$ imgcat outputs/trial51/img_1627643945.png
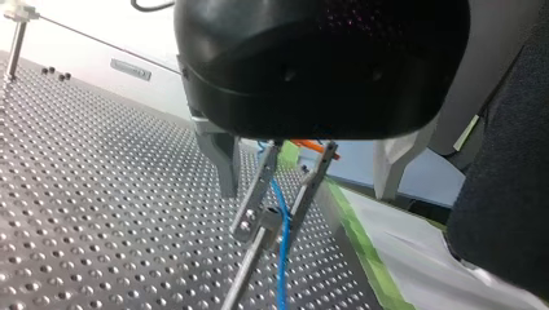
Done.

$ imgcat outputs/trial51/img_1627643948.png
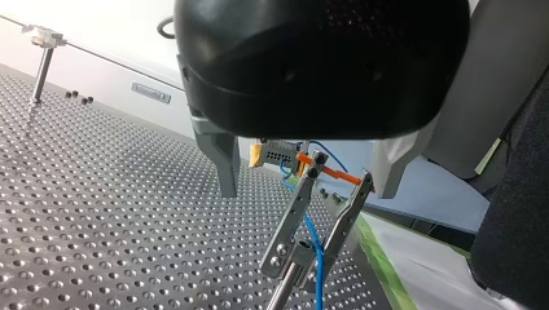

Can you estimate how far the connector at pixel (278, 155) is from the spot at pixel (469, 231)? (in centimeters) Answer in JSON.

{"value_cm": 65.6}

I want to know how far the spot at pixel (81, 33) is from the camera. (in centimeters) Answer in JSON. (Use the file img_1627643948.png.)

{"value_cm": 113.4}

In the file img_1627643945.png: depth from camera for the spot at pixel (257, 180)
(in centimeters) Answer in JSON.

{"value_cm": 18.8}

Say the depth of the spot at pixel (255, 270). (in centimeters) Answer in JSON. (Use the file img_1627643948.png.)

{"value_cm": 40.5}

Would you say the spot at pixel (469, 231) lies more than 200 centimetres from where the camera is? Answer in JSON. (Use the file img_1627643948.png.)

{"value": false}

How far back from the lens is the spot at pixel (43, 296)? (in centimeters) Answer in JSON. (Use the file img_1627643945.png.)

{"value_cm": 24.6}

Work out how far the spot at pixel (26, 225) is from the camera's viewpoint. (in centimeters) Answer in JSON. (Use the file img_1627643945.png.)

{"value_cm": 30.2}

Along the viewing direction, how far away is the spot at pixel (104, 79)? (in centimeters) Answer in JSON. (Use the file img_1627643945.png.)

{"value_cm": 116.6}

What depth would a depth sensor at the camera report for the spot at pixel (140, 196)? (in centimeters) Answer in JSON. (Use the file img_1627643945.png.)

{"value_cm": 42.3}

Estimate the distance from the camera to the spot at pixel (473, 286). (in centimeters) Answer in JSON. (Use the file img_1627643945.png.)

{"value_cm": 65.8}

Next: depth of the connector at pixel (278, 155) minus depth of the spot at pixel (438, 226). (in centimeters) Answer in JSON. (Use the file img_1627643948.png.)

{"value_cm": -53.8}

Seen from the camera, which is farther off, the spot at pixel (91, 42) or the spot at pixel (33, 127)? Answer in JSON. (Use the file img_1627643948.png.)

{"value": "spot at pixel (91, 42)"}

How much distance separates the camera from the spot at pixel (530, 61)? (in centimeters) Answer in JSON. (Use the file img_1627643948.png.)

{"value_cm": 116.5}

